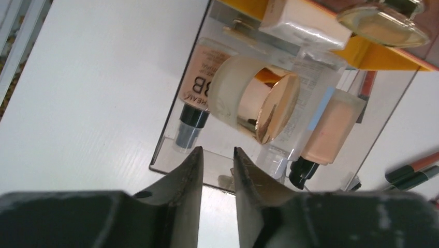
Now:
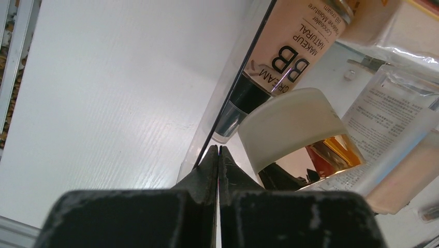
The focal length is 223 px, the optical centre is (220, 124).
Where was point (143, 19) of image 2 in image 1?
[128, 30]
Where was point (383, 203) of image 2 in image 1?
[321, 153]
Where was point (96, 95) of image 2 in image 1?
[84, 94]
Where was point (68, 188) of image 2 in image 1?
[50, 187]
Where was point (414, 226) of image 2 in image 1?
hidden
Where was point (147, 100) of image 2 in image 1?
[130, 97]
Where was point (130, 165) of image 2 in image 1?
[112, 159]
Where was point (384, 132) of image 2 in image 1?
[305, 87]
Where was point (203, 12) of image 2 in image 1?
[176, 25]
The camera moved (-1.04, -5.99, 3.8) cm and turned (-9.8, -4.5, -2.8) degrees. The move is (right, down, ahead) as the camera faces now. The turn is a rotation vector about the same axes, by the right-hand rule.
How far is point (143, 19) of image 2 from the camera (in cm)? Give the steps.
Same point in image 1: (128, 30)
Lens distortion: small
Corrected for the turn = (128, 30) rotated by (9.8, 4.5, 2.8) degrees = (146, -20)
Shift in y = -20 − 19 = -39 px
Pixels from centre = -20 − 124 = -144 px
Depth = (focal length × move down − pixels from centre × move ahead) ÷ shift = (223 × (-5.99) − (-144) × 3.8) ÷ (-39) = (-1335.77 − (-547.2)) ÷ (-39) = -788.57 ÷ (-39) = 20.2 cm
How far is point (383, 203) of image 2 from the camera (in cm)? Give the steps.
Same point in image 1: (321, 153)
Lens distortion: small
Corrected for the turn = (321, 153) rotated by (9.8, 4.5, 2.8) degrees = (341, 121)
Shift in y = 121 − 203 = -82 px
Pixels from centre = 121 − 124 = -3 px
Depth = (focal length × move down − pixels from centre × move ahead) ÷ shift = (223 × (-5.99) − (-3) × 3.8) ÷ (-82) = (-1335.77 − (-11.4)) ÷ (-82) = -1324.37 ÷ (-82) = 16.2 cm
